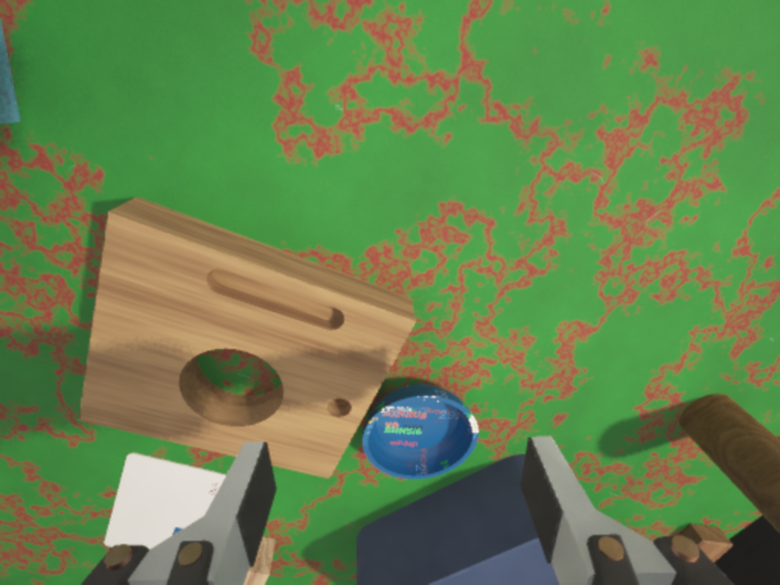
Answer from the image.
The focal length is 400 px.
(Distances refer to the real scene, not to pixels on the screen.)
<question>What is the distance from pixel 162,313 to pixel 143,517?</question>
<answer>6 inches</answer>
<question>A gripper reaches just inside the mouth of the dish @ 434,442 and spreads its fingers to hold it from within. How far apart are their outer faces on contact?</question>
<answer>2 inches</answer>
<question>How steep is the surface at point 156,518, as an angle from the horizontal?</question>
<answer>0°</answer>
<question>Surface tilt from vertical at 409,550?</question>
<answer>0°</answer>
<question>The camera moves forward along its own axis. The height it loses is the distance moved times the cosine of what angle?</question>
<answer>28°</answer>
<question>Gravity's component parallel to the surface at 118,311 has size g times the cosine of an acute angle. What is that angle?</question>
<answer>90°</answer>
